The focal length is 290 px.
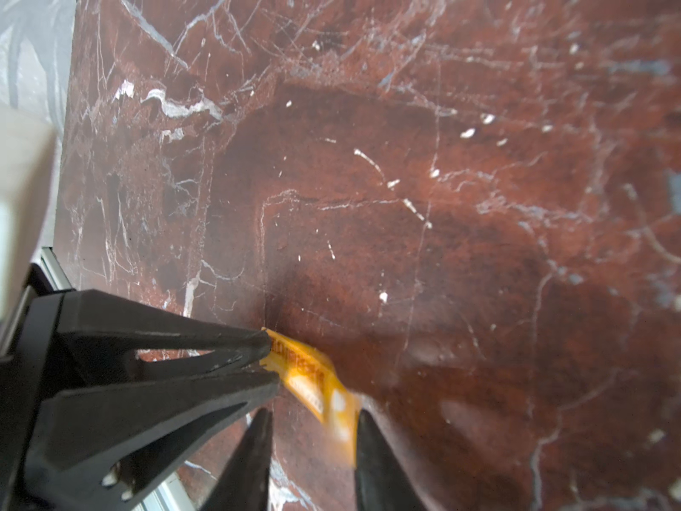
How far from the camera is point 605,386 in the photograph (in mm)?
81

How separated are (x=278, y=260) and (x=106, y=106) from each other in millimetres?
293

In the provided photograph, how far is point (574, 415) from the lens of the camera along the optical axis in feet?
0.27

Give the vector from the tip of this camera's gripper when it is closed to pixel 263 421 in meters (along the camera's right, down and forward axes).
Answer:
(-0.014, -0.005, -0.010)

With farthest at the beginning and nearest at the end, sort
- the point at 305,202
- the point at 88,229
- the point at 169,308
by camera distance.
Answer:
1. the point at 88,229
2. the point at 169,308
3. the point at 305,202

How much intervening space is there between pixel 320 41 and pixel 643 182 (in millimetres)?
122

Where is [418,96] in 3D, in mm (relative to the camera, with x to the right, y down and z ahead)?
(27, -53, 107)

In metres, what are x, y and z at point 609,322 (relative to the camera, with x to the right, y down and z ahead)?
(0.068, 0.016, 0.080)

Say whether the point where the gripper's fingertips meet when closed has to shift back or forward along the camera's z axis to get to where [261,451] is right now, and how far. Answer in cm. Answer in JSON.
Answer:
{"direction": "back", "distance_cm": 2.1}

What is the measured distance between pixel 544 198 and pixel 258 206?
4.70 inches

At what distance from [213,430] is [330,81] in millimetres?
151

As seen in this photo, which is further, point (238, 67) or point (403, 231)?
point (238, 67)

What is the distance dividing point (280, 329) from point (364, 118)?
3.83 inches

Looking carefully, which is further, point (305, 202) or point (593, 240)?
point (305, 202)

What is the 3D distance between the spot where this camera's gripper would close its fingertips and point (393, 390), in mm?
33

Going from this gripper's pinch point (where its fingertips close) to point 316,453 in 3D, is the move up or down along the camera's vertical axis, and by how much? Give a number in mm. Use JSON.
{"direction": "down", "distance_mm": 31}

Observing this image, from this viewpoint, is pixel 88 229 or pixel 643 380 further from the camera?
pixel 88 229

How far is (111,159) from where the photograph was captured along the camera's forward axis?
0.879ft

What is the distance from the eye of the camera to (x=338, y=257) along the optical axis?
0.12 m

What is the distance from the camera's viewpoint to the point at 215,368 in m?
0.13

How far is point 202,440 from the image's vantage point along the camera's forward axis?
116mm

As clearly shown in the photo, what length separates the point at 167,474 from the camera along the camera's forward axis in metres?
0.11

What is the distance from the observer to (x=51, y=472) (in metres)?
0.07

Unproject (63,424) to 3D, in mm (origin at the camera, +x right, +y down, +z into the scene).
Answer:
(-78, 45, 73)

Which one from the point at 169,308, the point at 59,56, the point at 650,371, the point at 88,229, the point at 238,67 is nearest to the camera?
the point at 650,371

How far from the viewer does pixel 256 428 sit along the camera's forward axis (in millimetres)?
80

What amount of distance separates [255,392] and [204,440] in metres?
0.03
